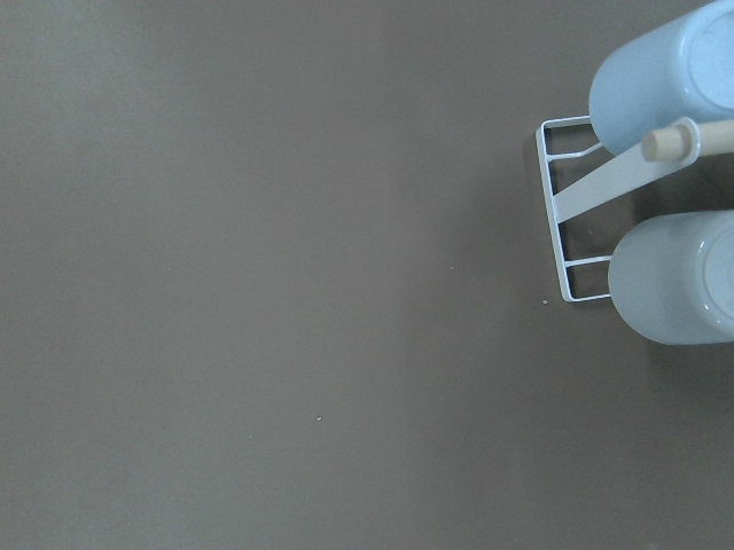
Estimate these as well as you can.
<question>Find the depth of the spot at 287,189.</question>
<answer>39.7 cm.</answer>
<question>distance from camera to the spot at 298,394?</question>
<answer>38.8 cm.</answer>
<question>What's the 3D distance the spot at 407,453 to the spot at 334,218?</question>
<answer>17.9 cm.</answer>
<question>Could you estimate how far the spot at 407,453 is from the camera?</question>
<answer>38.3 cm.</answer>
